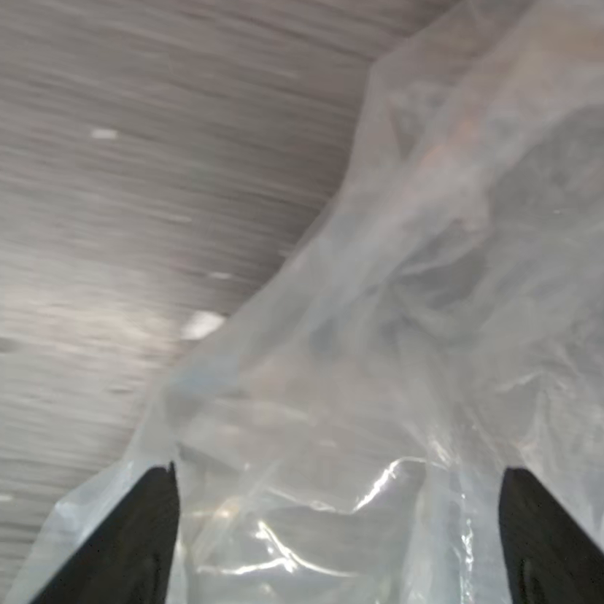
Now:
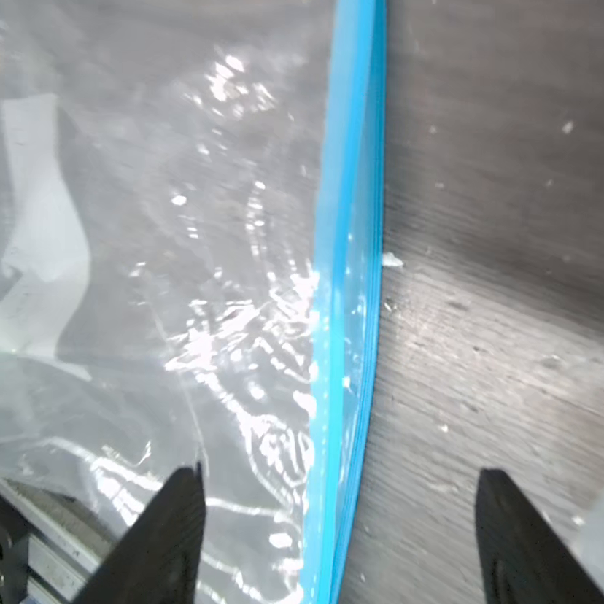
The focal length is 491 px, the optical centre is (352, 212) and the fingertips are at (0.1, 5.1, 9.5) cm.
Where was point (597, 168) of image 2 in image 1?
[143, 180]
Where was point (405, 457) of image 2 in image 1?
out of view
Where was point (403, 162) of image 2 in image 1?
out of view
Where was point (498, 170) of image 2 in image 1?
[29, 182]
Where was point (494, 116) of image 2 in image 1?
[17, 116]
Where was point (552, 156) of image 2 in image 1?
[92, 166]
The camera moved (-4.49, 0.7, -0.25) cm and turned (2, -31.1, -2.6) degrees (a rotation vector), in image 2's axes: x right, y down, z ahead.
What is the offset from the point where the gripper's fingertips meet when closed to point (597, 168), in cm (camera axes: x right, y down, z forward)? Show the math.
In image 1: (143, 180)
Lens distortion: small
Without the rotation = (143, 180) rotated by (-2, 31.1, 2.6) degrees = (423, 196)
Shift in x = 423 - 597 = -174 px
Pixels from centre = 423 - 352 = 71 px
Depth = (focal length * move right - pixels from centre * move ahead) / shift = (491 * (-4.49) - 71 * (-0.25)) / (-174) = (-2204.59 - (-17.75)) / (-174) = -2186.84 / (-174) = 12.6 cm
Right of the camera = (x - centre x) * depth / focal length = (597 - 352) * 12.6 / 491 = 6.3 cm
Down from the camera = (y - centre y) * depth / focal length = (168 - 212) * 12.6 / 491 = -1.1 cm
From the fingertips = (right, down, depth) - fingertips = (6.3, -1.1, 12.6) - (0.1, 5.1, 9.5) = (6.2, -6.2, 3.1) cm
Between the fingers? no
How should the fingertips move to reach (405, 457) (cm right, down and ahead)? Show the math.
In image 1: out of view, so can't triangulate
Depth: about 16.3 cm
Right of the camera: about 1.8 cm
Down from the camera: about 7.6 cm
From the fingertips = (right, down, depth) - fingertips = (1.8, 7.6, 16.3) - (0.1, 5.1, 9.5) = (1.7, 2.5, 6.8) cm
Between the fingers? no
